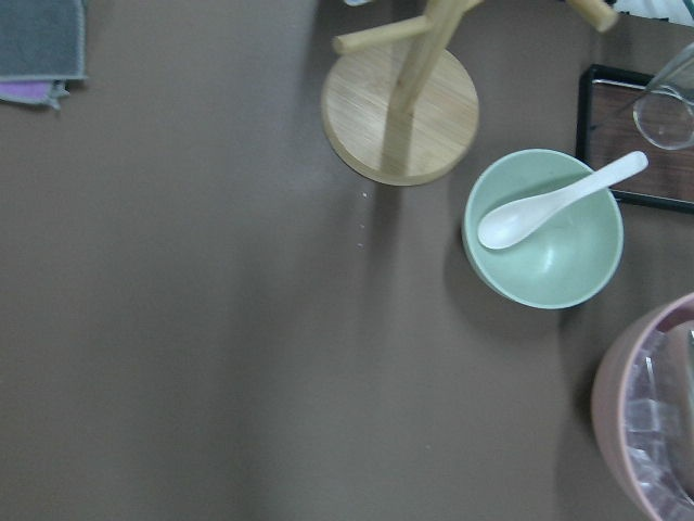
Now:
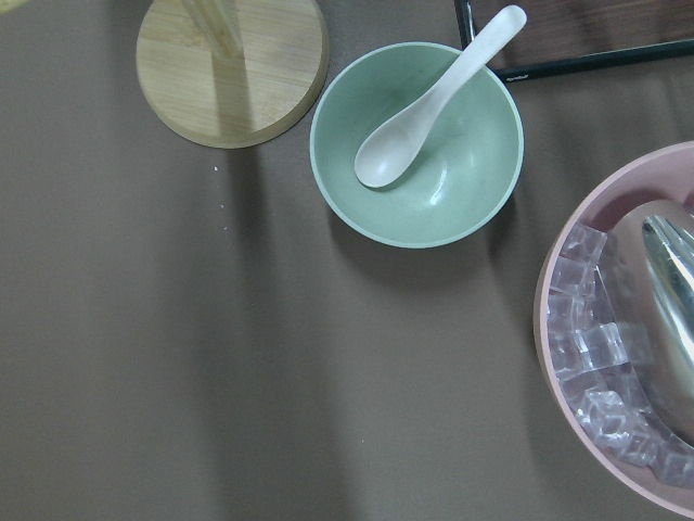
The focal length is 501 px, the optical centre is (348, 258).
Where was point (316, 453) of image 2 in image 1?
[391, 446]
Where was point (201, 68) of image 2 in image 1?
[376, 113]
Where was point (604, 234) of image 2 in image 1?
[662, 334]
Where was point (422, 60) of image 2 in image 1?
[558, 167]
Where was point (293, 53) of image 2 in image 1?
[451, 126]
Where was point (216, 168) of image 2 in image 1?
[365, 195]
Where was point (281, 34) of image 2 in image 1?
[445, 108]
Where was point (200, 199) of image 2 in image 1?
[346, 214]
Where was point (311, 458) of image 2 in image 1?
[386, 449]
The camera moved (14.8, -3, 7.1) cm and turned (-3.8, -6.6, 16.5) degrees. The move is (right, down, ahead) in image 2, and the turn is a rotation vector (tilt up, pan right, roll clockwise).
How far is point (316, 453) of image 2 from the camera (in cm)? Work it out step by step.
Match in image 1: (391, 446)
Lens distortion: small
With the camera's turn undone = (391, 446) rotated by (3.8, 6.6, -16.5) degrees = (495, 385)
Disparity in x = 495 − 316 = 179 px
Pixels from centre = 495 − 348 = 147 px
Depth = (focal length × move right − pixels from centre × move ahead) ÷ disparity = (501 × 14.8 − 147 × 7.1) ÷ 179 = (7414.8 − 1043.7) ÷ 179 = 6371.1 ÷ 179 = 35.6 cm
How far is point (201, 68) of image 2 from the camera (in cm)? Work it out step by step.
Match in image 1: (376, 113)
Lens distortion: small
With the camera's turn undone = (376, 113) rotated by (3.8, 6.6, -16.5) degrees = (386, 65)
Disparity in x = 386 − 201 = 185 px
Pixels from centre = 386 − 348 = 38 px
Depth = (focal length × move right − pixels from centre × move ahead) ÷ disparity = (501 × 14.8 − 38 × 7.1) ÷ 185 = (7414.8 − 269.8) ÷ 185 = 7145 ÷ 185 = 38.6 cm
